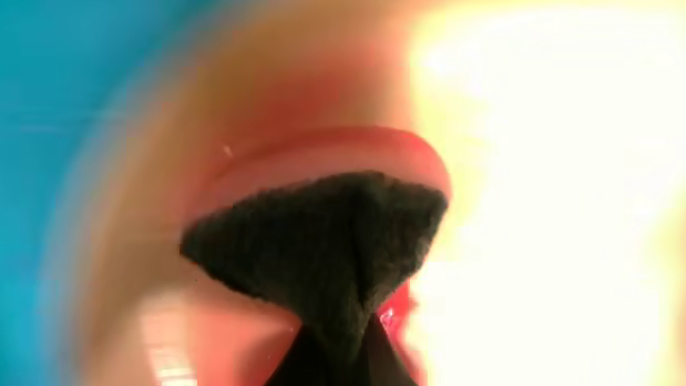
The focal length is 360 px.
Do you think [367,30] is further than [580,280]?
No

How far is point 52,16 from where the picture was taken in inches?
3.08

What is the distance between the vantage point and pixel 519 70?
0.274 feet

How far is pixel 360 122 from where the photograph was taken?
0.085 metres

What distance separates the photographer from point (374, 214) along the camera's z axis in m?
0.082

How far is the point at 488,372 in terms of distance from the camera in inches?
4.27

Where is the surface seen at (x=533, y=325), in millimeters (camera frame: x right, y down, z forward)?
(57, 39, 106)

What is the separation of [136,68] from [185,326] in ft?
0.221

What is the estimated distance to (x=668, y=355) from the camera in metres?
0.112

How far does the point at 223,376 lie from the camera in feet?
0.341

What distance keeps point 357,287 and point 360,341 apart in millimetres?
11

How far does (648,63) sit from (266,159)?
0.094 m

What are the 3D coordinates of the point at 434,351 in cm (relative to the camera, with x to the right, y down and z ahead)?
(2.7, 4.6, 10.3)

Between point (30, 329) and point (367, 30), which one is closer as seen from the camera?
point (367, 30)

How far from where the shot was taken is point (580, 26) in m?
0.083

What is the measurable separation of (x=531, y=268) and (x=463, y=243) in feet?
0.074

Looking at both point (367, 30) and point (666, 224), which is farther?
point (666, 224)

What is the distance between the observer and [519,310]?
10.4 centimetres

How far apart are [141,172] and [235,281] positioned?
1.36 inches

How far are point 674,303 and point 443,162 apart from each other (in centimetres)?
8.6

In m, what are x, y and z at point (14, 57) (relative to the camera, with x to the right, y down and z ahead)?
(-0.074, -0.031, 0.080)
